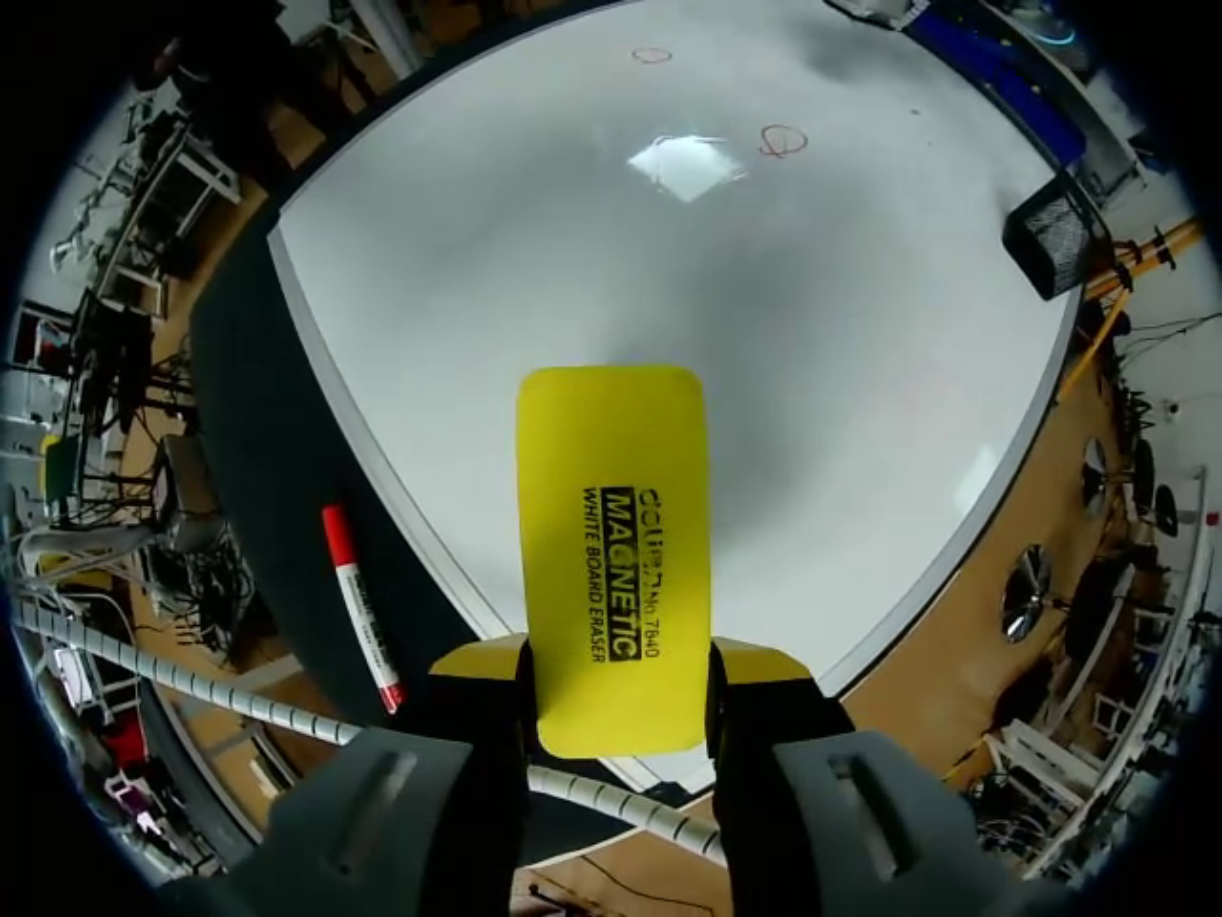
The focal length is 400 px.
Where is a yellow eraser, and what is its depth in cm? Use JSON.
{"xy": [613, 444], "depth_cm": 9.4}
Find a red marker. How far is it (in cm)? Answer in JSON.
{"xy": [367, 629], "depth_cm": 19.4}
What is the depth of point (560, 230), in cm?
20.2
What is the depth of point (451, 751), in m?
0.051
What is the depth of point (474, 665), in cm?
7.9
